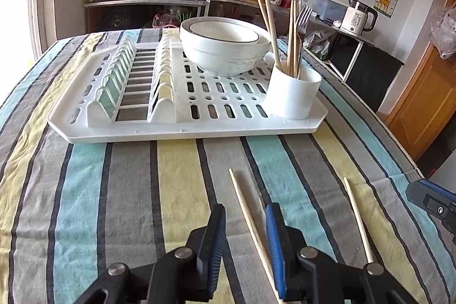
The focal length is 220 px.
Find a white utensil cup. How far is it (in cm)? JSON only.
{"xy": [290, 97], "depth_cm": 27.5}
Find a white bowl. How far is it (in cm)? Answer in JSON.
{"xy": [216, 56], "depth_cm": 29.7}
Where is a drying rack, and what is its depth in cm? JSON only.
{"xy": [142, 90], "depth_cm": 28.4}
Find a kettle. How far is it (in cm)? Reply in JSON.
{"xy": [355, 20], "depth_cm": 108.5}
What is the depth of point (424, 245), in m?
0.205
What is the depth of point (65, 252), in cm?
12.4
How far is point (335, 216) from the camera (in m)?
0.215
